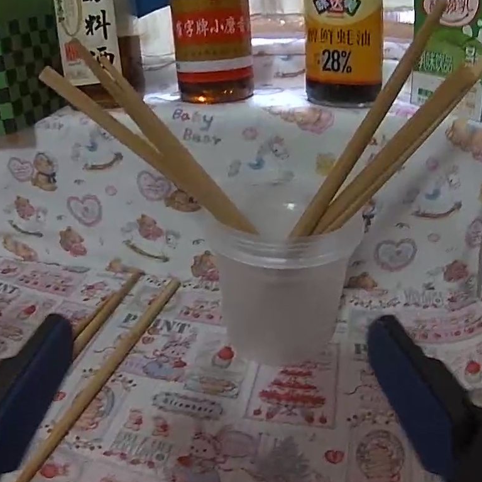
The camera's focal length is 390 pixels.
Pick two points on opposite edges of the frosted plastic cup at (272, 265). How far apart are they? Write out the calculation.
Physical size ≈ 12.4 cm
Endpoints: (245, 358), (295, 188)
Size in pixels = √((295 - 245)² + (358 - 188)²) = 177 px
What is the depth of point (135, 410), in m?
0.209
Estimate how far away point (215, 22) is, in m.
0.258
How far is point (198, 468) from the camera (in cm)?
17.3
